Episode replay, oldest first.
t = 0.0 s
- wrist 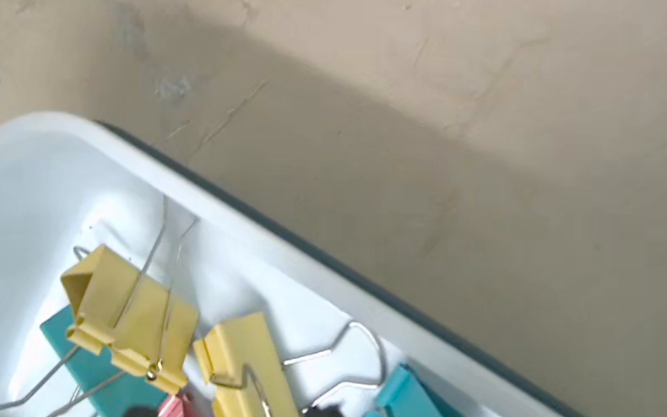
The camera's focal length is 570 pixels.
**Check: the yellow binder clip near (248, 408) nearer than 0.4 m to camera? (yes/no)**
yes

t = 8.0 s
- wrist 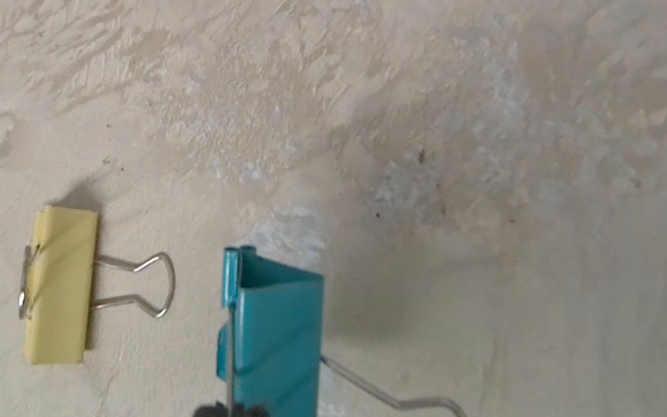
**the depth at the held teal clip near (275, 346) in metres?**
0.139 m

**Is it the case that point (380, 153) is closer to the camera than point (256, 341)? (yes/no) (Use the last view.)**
no

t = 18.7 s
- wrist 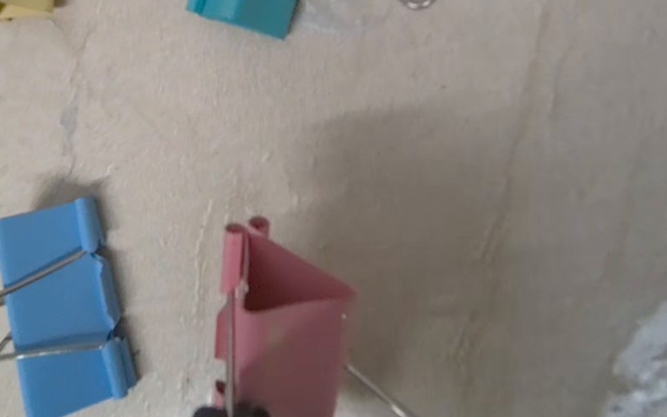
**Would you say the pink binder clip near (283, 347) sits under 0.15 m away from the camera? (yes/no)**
yes

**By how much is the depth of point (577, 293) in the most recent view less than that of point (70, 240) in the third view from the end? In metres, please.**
0.091 m

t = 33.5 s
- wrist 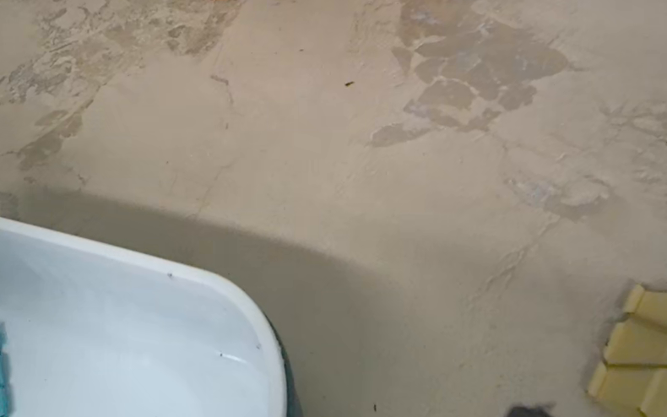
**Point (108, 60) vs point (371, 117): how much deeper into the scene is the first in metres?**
0.078 m

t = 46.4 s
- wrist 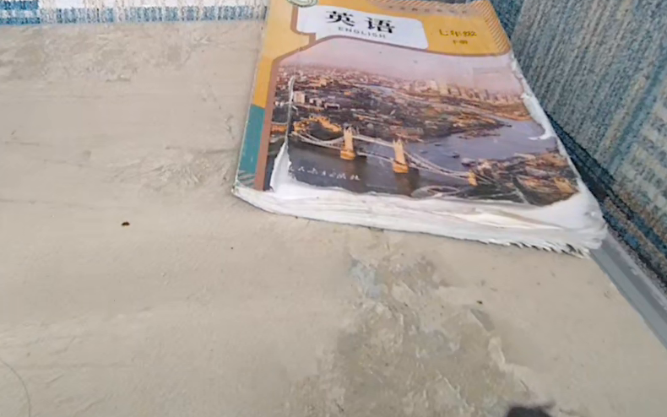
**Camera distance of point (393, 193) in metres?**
0.304 m

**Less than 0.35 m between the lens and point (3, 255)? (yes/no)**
yes

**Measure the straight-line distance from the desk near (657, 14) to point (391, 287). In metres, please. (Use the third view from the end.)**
0.076 m

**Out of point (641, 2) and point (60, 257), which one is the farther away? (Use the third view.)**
point (60, 257)

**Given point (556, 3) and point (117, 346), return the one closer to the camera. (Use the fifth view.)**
point (117, 346)

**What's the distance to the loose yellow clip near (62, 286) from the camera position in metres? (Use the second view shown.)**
0.195 m

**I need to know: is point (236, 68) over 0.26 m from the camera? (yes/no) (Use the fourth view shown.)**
yes

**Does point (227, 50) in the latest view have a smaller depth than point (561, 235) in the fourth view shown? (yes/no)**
no

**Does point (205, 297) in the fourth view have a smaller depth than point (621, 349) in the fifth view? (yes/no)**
yes

